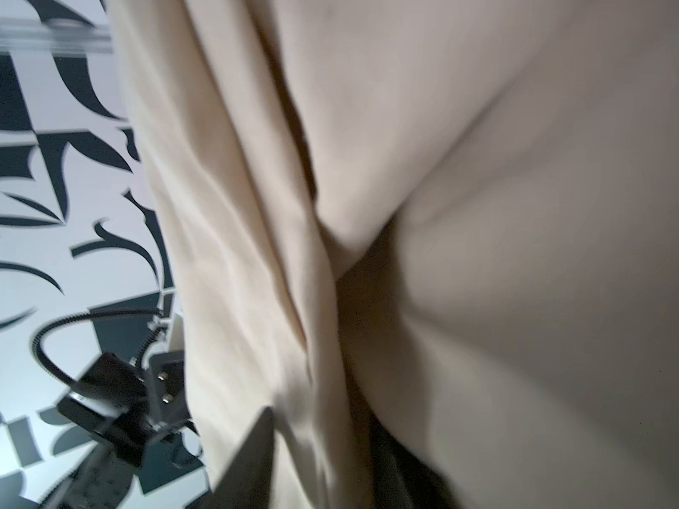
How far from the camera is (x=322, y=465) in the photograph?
75 mm

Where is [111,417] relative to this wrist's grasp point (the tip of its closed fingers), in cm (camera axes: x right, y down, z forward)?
(-25.0, 12.0, 21.2)

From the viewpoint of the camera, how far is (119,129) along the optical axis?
1.855 ft

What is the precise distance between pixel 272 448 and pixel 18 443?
810mm

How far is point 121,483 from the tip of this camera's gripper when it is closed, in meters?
0.38

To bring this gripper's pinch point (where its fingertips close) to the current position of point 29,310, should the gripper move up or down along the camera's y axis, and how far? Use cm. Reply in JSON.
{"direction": "down", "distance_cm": 4.9}

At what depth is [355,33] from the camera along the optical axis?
46 millimetres

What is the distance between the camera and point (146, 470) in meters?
0.62

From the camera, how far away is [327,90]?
0.05 meters

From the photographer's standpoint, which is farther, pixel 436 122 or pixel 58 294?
pixel 58 294

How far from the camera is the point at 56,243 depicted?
53.1 centimetres

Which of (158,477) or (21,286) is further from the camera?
(158,477)

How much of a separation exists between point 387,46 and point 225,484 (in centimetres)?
8.5

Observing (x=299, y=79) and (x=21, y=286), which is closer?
(x=299, y=79)

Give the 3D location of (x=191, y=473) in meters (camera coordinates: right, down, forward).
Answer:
(-0.358, 0.497, 0.669)

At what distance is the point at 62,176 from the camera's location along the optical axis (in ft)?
1.73

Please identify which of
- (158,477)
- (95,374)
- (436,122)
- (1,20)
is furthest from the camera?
(158,477)

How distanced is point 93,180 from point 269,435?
69.8 cm

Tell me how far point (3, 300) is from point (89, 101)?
1.283ft

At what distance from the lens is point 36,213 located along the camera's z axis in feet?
1.69

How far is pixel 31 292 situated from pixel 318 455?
73.8 cm

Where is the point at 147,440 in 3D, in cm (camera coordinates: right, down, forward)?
(-22.8, 20.6, 32.4)

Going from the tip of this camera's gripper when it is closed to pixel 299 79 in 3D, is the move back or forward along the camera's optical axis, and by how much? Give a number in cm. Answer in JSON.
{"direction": "back", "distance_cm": 4.4}

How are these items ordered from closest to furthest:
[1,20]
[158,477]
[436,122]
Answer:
[436,122] → [1,20] → [158,477]

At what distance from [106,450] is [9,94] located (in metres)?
0.61

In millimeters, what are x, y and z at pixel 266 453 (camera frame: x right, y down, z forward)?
(-19, 48, 72)

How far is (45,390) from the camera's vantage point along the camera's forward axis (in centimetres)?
53.6
